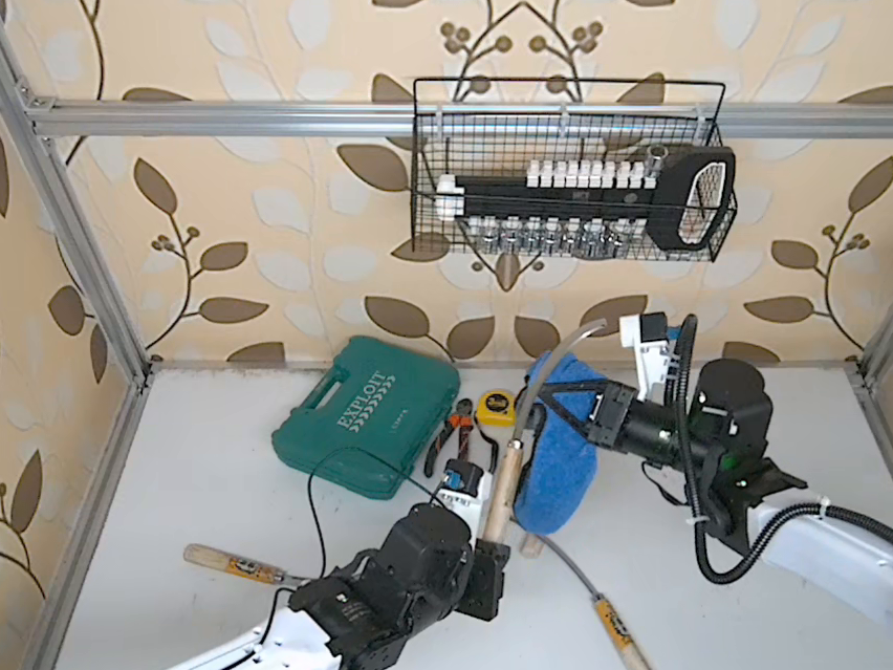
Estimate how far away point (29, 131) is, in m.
0.938
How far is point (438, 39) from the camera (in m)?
0.878
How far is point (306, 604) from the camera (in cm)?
59.4
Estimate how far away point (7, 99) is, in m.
0.904
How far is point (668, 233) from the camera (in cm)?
88.1
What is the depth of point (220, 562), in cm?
99.0
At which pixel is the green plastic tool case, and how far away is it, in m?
(371, 423), 1.091 m
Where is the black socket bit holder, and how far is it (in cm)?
(678, 200), 85.3 cm
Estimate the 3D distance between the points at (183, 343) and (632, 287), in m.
0.712
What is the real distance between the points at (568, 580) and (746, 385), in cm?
39.5
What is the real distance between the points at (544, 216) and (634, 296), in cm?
33.4
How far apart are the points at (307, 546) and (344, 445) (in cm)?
40.3
